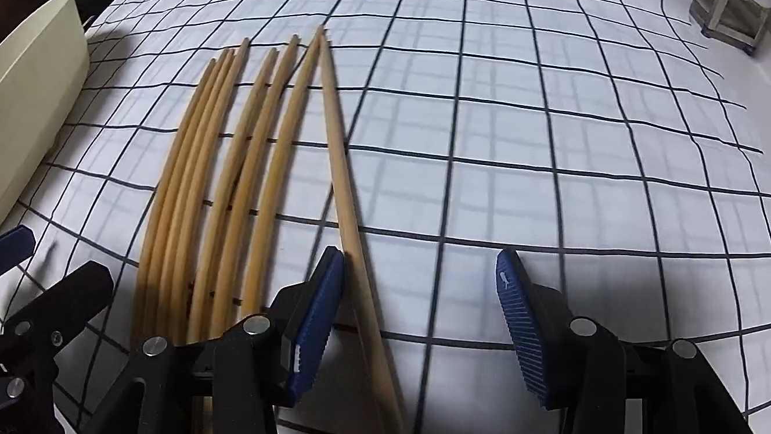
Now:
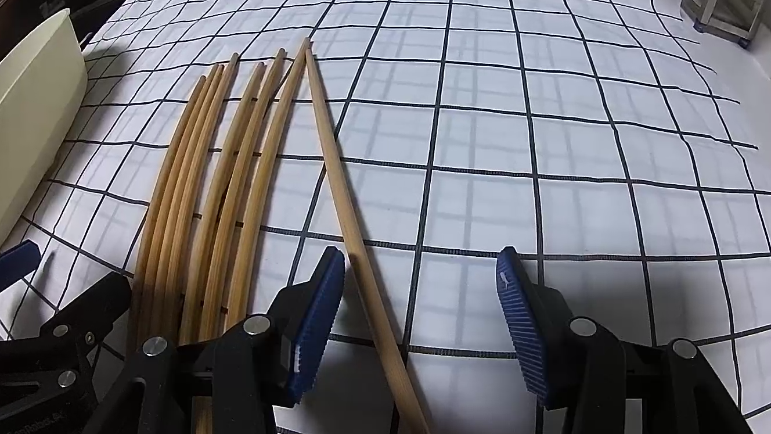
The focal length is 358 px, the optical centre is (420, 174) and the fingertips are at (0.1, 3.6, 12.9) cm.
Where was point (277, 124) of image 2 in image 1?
[292, 110]
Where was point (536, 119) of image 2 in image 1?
[554, 114]
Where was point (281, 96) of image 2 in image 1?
[296, 82]
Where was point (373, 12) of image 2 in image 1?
[387, 2]
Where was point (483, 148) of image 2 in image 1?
[504, 141]
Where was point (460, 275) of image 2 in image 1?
[483, 267]
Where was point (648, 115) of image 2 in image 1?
[661, 115]
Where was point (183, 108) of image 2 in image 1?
[192, 92]
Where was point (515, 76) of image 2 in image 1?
[533, 71]
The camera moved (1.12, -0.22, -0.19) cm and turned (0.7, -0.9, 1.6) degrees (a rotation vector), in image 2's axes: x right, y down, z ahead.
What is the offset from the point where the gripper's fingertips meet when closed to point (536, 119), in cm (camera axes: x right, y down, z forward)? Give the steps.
Same point in image 1: (554, 114)
Lens distortion: too large to triangulate
Depth by eye: about 17.1 cm
Right of the camera: about 5.8 cm
Down from the camera: about -2.8 cm
Offset = (right, down, depth) - fingertips = (5.8, -2.8, 17.1) - (0.1, 3.6, 12.9) = (5.7, -6.4, 4.2) cm
If I closed now, would that point be between the fingertips? no
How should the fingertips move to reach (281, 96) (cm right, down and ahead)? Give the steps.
Same point in image 1: (296, 82)
Lens distortion: too large to triangulate
Depth by eye: about 18.4 cm
Right of the camera: about -7.7 cm
Down from the camera: about -4.4 cm
Offset = (right, down, depth) - fingertips = (-7.7, -4.4, 18.4) - (0.1, 3.6, 12.9) = (-7.8, -8.0, 5.5) cm
If I closed now, would that point be between the fingertips? no
